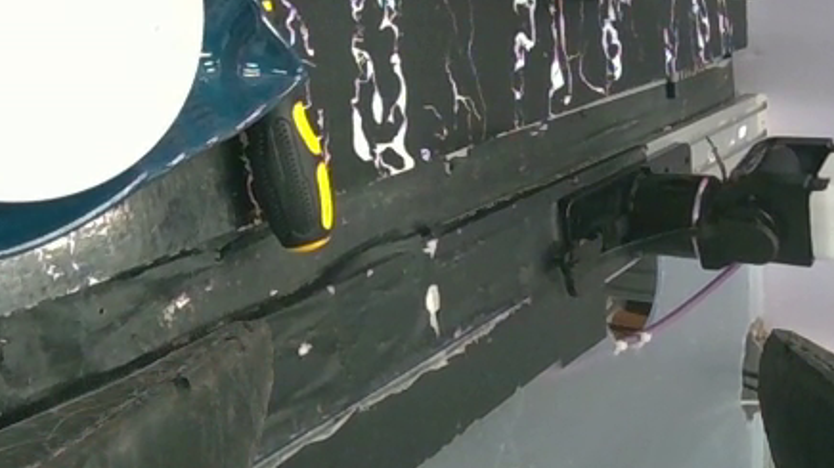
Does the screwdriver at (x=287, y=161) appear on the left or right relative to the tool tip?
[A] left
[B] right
[A] left
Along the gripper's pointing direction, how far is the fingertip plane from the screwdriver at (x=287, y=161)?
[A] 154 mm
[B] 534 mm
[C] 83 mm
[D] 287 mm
[A] 154 mm
